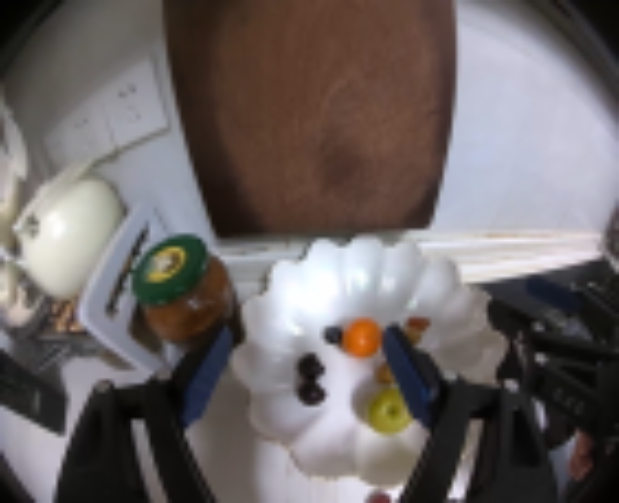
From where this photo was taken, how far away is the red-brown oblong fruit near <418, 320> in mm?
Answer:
About 259 mm.
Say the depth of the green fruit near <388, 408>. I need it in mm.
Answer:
About 173 mm.
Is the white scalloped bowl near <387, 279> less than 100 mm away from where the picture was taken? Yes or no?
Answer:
No.
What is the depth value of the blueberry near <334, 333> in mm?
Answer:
About 266 mm.
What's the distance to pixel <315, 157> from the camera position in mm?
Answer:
About 213 mm.
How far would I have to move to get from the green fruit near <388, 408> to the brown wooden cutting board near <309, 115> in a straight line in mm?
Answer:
About 269 mm.
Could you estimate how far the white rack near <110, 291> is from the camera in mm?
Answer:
About 163 mm.
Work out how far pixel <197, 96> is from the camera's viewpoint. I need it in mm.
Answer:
About 161 mm.
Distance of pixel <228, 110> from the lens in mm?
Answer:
About 176 mm.
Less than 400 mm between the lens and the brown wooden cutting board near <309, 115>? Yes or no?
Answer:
Yes.
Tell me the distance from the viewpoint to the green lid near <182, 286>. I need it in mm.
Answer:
About 173 mm.
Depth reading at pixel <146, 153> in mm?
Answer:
About 219 mm.
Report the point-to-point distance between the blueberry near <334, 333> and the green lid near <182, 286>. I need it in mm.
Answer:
About 173 mm.
